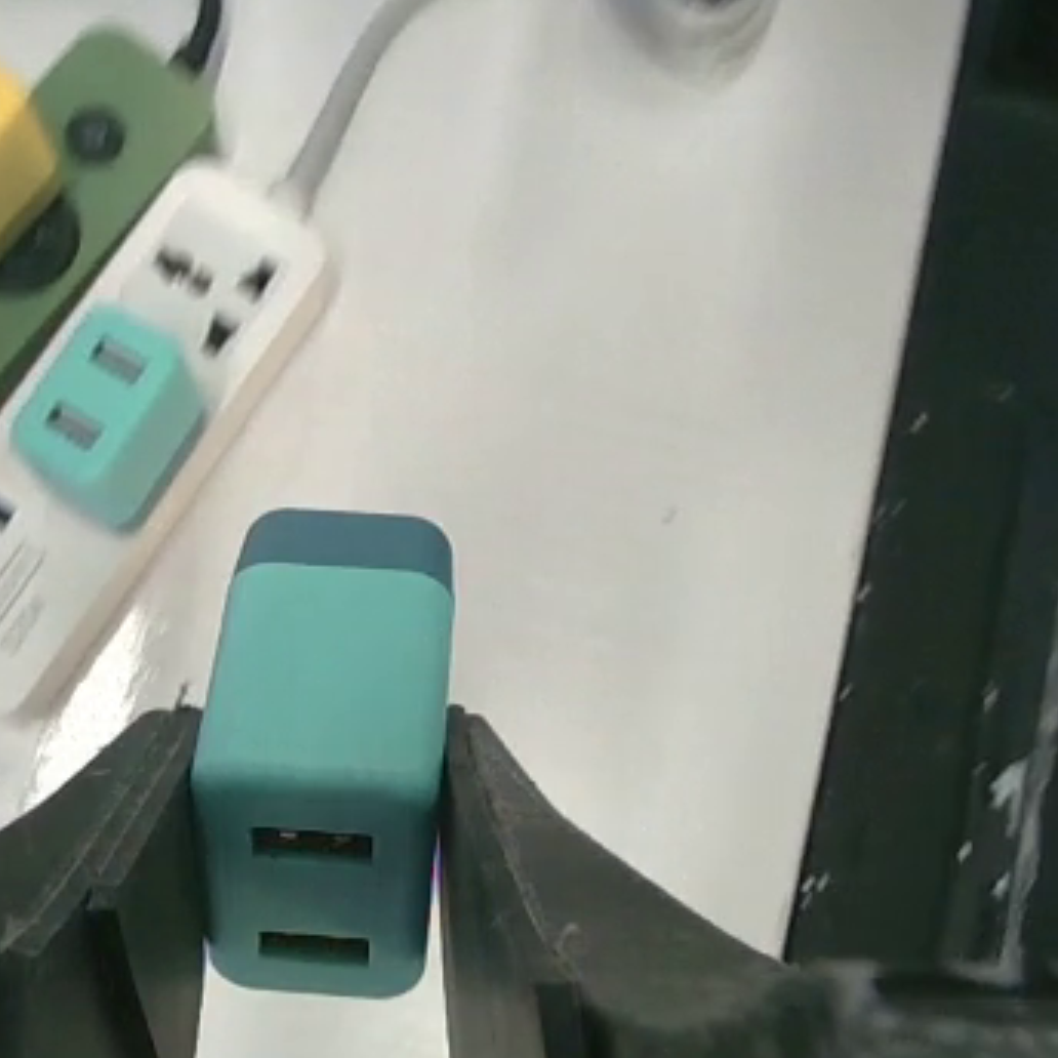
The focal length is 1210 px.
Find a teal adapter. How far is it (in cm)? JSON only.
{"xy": [321, 745], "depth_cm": 12.2}
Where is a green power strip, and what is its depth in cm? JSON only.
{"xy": [130, 121], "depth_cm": 32.8}
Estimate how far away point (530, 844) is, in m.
0.099
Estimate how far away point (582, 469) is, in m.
0.355
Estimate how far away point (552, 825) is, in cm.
10.6
